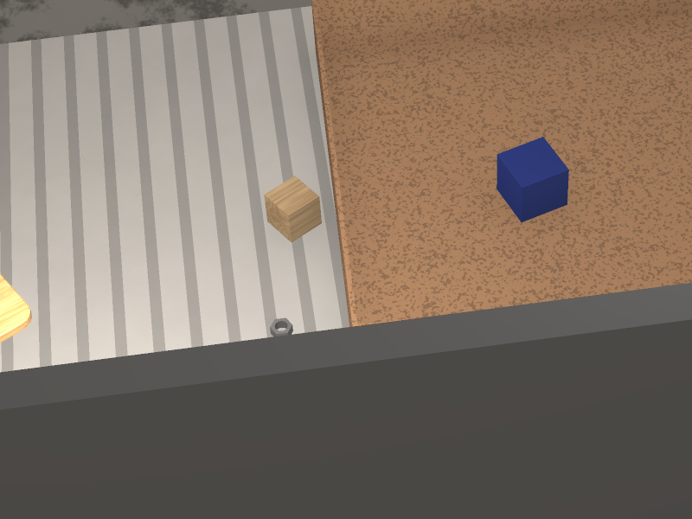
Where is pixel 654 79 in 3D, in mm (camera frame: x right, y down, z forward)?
(279, -163, 1773)

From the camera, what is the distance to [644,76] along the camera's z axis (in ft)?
5.828

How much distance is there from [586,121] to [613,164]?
5.8 centimetres

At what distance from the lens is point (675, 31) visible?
181.4cm

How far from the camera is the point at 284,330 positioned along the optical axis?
159.3 cm

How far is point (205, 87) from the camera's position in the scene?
1800 mm

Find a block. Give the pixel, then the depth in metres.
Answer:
(292,208), 1.648 metres

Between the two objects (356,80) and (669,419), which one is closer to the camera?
(669,419)

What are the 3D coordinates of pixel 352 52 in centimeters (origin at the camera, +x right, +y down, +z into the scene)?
(0.6, -19.2, 181.8)

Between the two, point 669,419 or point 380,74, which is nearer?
point 669,419

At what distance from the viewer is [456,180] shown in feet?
5.585

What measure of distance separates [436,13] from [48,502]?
1014 millimetres

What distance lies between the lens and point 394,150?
1.730 m

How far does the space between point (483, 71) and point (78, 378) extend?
1022 millimetres

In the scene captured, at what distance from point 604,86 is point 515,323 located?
3.188 ft

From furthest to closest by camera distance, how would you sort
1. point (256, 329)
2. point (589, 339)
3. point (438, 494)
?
point (256, 329)
point (438, 494)
point (589, 339)

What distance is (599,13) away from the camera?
1818 mm

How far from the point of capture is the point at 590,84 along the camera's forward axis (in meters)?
1.773
